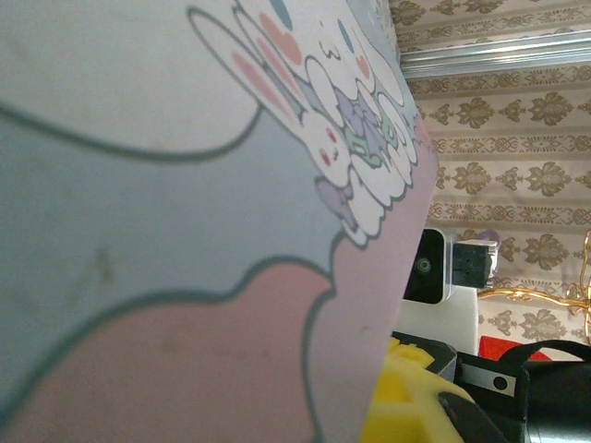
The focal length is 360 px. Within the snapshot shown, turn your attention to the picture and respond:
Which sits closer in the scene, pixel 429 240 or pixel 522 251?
pixel 429 240

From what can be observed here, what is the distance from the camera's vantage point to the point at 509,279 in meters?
0.69

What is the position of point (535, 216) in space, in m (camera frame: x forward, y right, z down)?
(0.688, 0.456, -0.011)

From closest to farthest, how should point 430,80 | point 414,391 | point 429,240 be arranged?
point 414,391 < point 429,240 < point 430,80

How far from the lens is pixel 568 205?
669 millimetres

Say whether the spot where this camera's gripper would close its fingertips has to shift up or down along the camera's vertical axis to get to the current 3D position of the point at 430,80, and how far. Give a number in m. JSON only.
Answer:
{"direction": "up", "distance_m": 0.352}

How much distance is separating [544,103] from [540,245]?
0.28 metres

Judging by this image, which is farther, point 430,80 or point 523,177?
point 430,80

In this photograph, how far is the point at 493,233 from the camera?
711mm

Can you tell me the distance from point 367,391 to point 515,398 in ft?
0.47

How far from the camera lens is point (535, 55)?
70.9 centimetres

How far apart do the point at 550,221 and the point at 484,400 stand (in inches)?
25.27

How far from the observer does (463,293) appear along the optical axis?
0.620 ft

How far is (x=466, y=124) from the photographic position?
75.8 centimetres

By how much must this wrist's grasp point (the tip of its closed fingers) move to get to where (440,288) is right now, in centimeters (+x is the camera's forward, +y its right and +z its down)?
(9.4, 7.2, 0.0)

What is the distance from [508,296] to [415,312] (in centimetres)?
59.4

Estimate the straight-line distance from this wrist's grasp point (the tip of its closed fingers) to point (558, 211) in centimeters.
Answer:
76.1

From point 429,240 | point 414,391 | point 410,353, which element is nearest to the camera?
point 414,391

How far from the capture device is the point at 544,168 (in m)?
0.69

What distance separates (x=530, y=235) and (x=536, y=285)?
0.310ft

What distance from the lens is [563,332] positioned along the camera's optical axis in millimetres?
645

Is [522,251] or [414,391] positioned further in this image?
[522,251]

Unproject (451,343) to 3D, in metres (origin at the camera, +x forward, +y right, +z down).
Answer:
(0.187, 0.080, 0.064)

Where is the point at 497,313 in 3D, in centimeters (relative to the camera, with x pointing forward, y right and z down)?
(69.0, 38.4, 17.7)

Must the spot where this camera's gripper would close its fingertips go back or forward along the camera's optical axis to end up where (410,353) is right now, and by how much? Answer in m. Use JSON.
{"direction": "forward", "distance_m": 0.069}

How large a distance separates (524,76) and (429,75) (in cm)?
18.6

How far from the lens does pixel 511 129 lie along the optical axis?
72.3 centimetres
